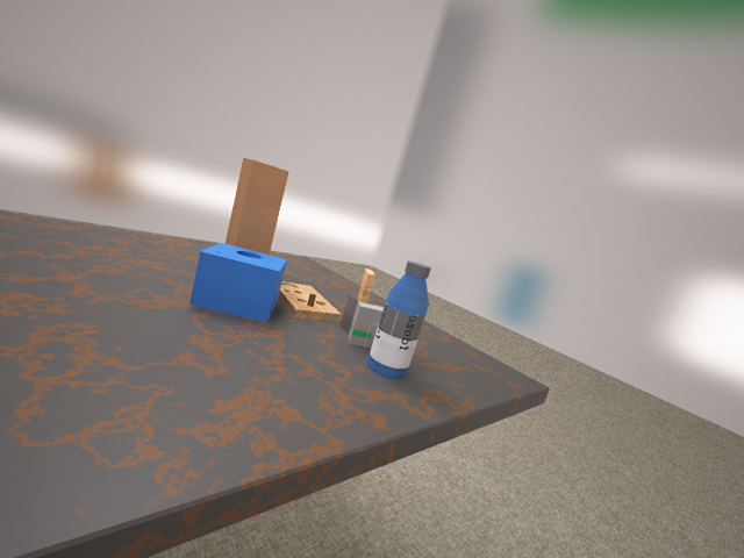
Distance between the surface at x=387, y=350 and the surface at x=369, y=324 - 3 inches
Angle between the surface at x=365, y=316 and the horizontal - 90°
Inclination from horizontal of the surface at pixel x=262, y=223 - 90°
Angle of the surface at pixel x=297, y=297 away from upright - 89°
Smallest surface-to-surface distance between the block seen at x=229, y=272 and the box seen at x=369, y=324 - 5 inches
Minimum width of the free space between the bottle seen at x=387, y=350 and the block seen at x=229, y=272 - 6 inches
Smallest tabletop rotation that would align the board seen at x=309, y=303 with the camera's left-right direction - 60°
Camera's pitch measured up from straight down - 80°
